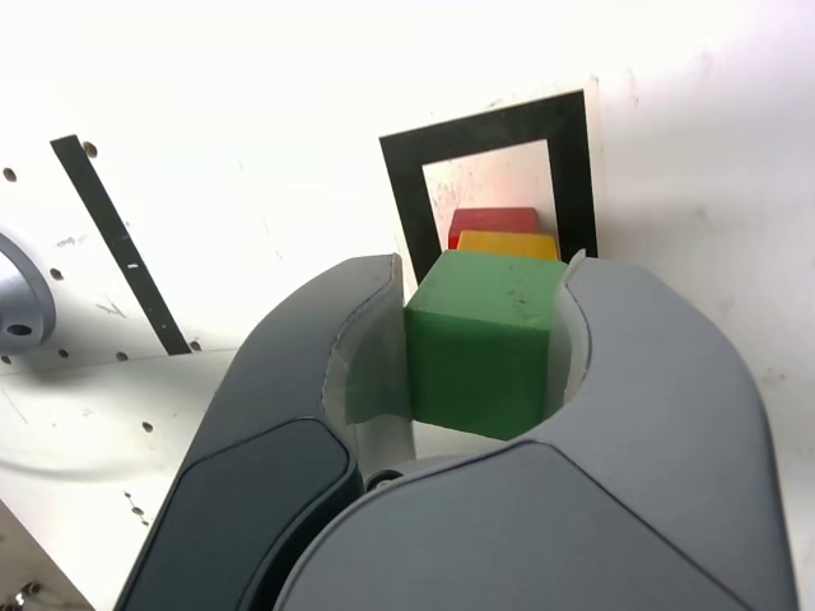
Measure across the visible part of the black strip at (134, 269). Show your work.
Actual size ≈ 14.8 cm
Opposite edges: (62, 138), (180, 352)
Size in the image = √((180 − 62)² + (352 − 138)²) = 244 px
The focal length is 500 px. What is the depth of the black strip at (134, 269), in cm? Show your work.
Depth = focal length × actual size / size in the image = 500 × 14.8 / 244 = 30.3 cm
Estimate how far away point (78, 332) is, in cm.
35.4
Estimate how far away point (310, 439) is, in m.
0.072
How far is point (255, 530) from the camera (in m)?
0.061
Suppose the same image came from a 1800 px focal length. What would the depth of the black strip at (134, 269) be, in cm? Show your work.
Depth = focal length × actual size / size in the image = 1800 × 14.8 / 244 = 109.2 cm
